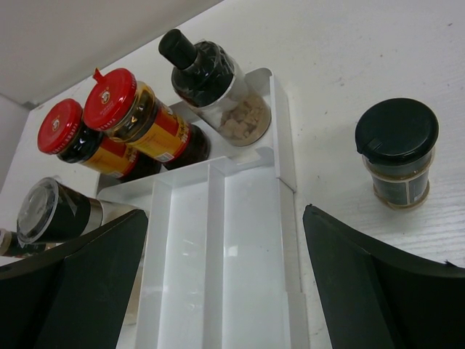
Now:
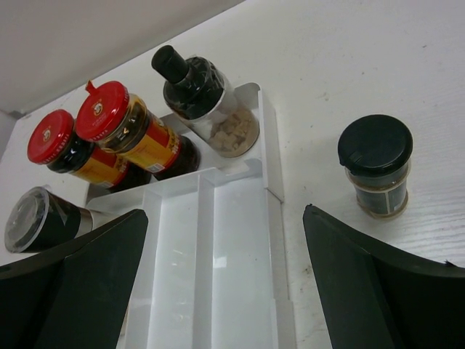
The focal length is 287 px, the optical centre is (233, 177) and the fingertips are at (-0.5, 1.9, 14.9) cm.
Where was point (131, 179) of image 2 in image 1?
[141, 168]
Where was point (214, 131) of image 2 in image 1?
[224, 119]
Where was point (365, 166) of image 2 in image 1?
[385, 154]
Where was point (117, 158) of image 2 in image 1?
[126, 148]
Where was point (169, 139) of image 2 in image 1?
[178, 127]
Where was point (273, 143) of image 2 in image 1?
[285, 131]
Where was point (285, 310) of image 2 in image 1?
[297, 303]
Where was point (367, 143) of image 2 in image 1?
[387, 129]
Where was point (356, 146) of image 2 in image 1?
[375, 133]
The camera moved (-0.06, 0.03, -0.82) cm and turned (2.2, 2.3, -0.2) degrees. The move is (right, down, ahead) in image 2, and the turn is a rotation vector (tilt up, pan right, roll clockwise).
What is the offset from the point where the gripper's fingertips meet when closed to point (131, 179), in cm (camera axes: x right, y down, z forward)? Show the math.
Match in image 1: (141, 168)
Lens distortion: small
Without the rotation = (141, 168) rotated by (-2.2, -2.3, 0.2) degrees = (128, 179)
Parallax in x = 128 - 131 = -3 px, too small to triangulate
Depth ≈ 37.4 cm
Right of the camera = (x - centre x) · depth / focal length = (131 - 233) · 37.4 / 287 = -13.3 cm
Down from the camera = (y - centre y) · depth / focal length = (179 - 177) · 37.4 / 287 = 0.3 cm
From the fingertips = (right, down, depth) - fingertips = (-13.3, 0.3, 37.4) - (-0.5, 1.9, 14.9) = (-12.8, -1.6, 22.5) cm
Is that point where the fingertips would close? no
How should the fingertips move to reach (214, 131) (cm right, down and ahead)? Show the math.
Match in image 1: (224, 119)
Lens distortion: small
Without the rotation = (224, 119) rotated by (-2.2, -2.3, 0.2) degrees = (213, 130)
Parallax in x = 213 - 214 = -1 px, too small to triangulate
Depth ≈ 29.4 cm
Right of the camera = (x - centre x) · depth / focal length = (214 - 233) · 29.4 / 287 = -1.9 cm
Down from the camera = (y - centre y) · depth / focal length = (131 - 177) · 29.4 / 287 = -4.7 cm
From the fingertips = (right, down, depth) - fingertips = (-1.9, -4.7, 29.4) - (-0.5, 1.9, 14.9) = (-1.4, -6.6, 14.5) cm
Is that point where the fingertips would close? no
